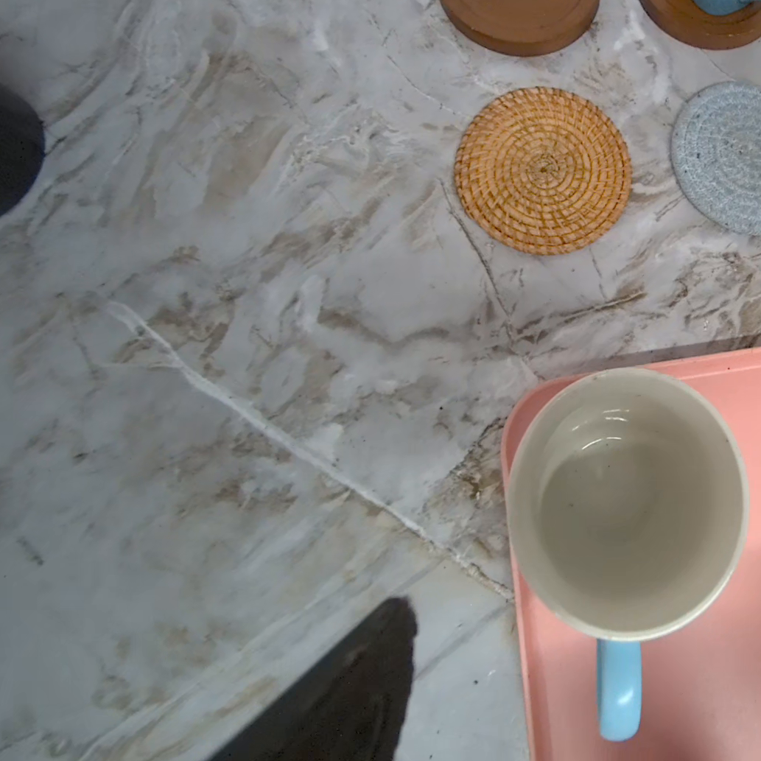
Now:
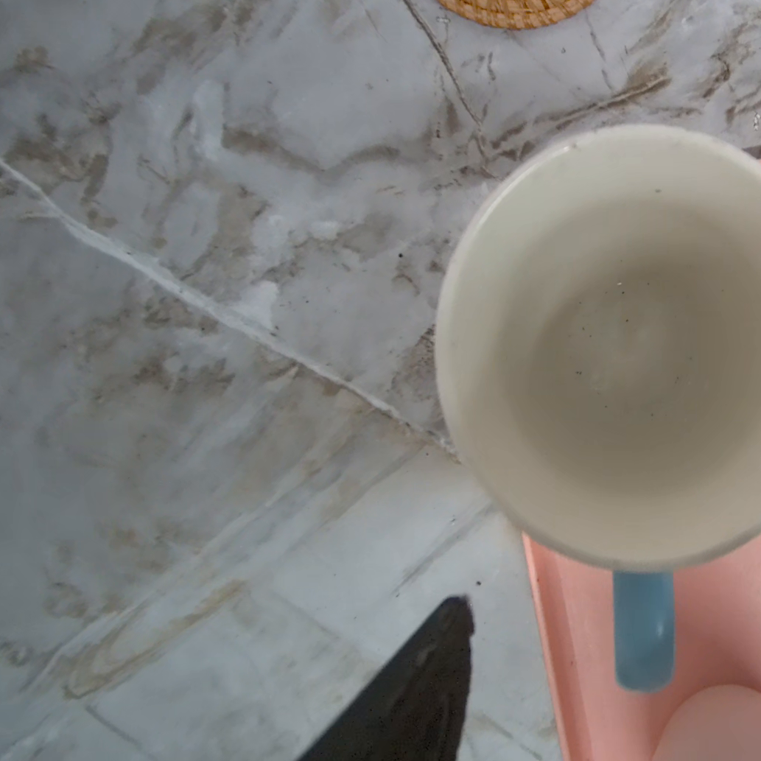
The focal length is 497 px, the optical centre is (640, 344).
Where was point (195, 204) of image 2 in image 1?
[289, 363]
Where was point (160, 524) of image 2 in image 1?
[212, 624]
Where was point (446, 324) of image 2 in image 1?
[513, 480]
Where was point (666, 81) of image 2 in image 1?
[643, 294]
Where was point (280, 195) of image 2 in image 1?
[355, 359]
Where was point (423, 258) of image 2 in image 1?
[458, 411]
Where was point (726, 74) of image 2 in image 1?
[684, 292]
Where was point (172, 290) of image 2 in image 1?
[258, 427]
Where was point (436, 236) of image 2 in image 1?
[469, 395]
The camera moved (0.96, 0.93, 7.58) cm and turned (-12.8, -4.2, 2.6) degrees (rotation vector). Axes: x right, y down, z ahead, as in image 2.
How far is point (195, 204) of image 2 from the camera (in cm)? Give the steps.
Match in image 1: (289, 363)
Lens distortion: small
With the camera's turn undone = (289, 363) rotated by (12.8, 4.2, -2.6) degrees = (336, 267)
Parallax in x = 336 - 195 = 141 px
Pixels from centre = 336 - 640 = -304 px
Depth = (focal length × move right - pixels from centre × move ahead) / parallax = (497 × 0.96 - (-304) × 7.58) / 141 = (477.12 - (-2304.32)) / 141 = 2781.44 / 141 = 19.7 cm
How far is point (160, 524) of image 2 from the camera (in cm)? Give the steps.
Match in image 1: (212, 624)
Lens distortion: small, but non-square pixels can throw off triangulation
Depth ≈ 19.6 cm
